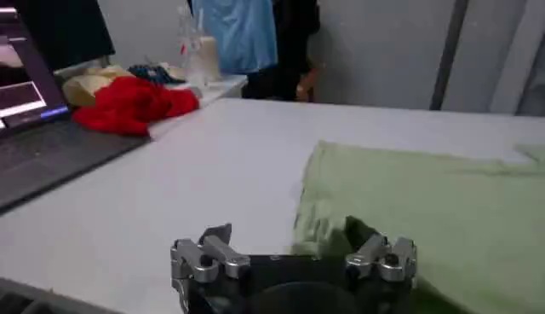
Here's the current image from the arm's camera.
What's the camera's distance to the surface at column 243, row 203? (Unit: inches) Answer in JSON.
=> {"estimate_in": 14.3}
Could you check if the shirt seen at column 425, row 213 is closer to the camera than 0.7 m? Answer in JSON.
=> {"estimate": true}
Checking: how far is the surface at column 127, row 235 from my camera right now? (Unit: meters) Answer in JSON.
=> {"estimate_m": 0.316}
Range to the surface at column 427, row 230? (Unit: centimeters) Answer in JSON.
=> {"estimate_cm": 30.8}
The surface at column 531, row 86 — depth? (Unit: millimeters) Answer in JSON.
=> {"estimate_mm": 1314}
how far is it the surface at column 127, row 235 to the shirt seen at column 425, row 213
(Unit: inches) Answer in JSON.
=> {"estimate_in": 13.7}
